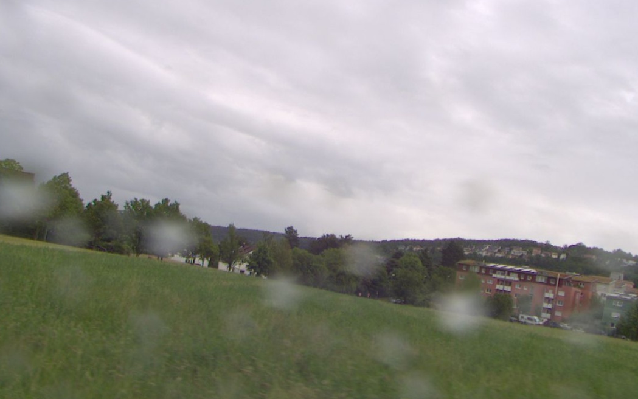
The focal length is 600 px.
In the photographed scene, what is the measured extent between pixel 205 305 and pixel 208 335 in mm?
3777

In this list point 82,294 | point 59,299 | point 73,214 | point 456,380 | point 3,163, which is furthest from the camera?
point 73,214

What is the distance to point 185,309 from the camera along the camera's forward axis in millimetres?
10444

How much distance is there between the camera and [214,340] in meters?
7.61

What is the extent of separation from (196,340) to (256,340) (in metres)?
0.79

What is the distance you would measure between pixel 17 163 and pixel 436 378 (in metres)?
72.9

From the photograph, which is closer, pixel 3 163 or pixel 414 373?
pixel 414 373

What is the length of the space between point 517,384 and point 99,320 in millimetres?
5718

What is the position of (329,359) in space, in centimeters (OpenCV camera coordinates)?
(12, 178, 682)

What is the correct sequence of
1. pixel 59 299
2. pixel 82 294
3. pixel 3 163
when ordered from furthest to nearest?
pixel 3 163
pixel 82 294
pixel 59 299

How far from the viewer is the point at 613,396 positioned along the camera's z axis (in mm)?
7601

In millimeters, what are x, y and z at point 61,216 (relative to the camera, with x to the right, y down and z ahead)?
(-31203, 2087, 72120)

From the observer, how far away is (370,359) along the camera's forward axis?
8.10 m

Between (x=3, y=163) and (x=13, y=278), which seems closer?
(x=13, y=278)

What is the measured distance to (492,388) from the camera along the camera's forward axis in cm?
719

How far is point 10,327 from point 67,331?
59 centimetres

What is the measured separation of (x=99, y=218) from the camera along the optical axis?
77936mm

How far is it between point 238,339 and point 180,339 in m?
0.82

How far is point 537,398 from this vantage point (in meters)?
7.13

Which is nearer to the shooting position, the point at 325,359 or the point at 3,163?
the point at 325,359

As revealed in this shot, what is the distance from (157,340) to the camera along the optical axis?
286 inches

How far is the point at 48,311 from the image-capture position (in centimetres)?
709

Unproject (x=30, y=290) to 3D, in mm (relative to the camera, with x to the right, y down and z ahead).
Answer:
(-4390, 1337, 8970)
